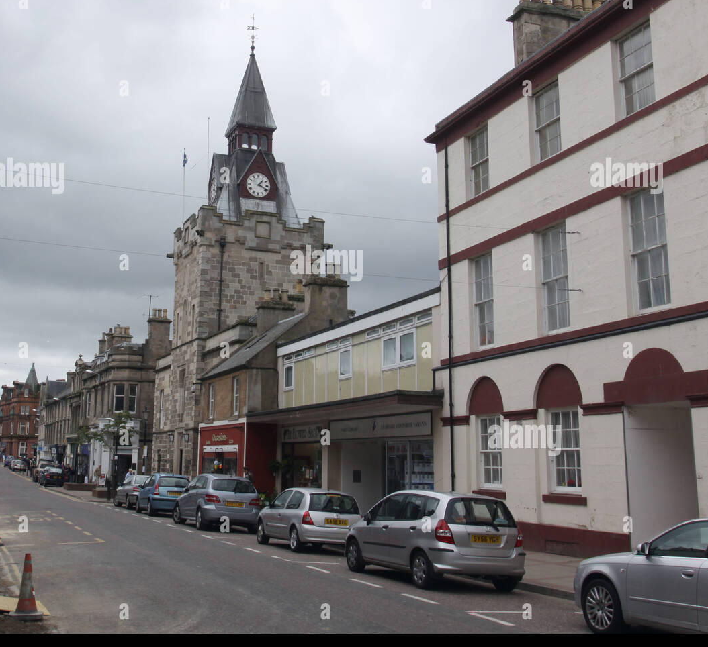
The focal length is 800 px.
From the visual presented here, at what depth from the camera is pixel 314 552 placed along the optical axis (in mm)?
18553

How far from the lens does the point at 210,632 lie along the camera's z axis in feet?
28.7

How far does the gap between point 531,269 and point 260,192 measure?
1317 inches

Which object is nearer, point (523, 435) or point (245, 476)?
point (523, 435)

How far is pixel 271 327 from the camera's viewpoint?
122 ft

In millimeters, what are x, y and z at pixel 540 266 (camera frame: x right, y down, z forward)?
(4196, -1284, 18184)

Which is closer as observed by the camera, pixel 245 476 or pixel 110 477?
pixel 245 476

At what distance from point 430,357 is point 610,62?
30.3ft

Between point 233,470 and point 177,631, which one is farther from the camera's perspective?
point 233,470

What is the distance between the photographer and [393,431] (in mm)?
24029

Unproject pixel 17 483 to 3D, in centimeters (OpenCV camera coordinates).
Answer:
(-2409, 1145, 5696)

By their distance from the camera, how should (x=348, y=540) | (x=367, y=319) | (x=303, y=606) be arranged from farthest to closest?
(x=367, y=319) → (x=348, y=540) → (x=303, y=606)

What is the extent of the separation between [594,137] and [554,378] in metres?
5.09

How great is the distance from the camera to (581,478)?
16.4m

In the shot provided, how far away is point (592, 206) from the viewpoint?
16.4 metres

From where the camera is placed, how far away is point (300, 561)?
16.2m

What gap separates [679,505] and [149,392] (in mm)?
49702

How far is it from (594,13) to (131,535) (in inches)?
637

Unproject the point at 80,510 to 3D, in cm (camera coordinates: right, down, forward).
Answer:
(-1031, 704, 3012)

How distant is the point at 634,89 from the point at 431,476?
1171 cm

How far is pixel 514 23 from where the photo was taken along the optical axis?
2053cm

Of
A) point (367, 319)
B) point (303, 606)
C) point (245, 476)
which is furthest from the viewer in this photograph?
point (245, 476)
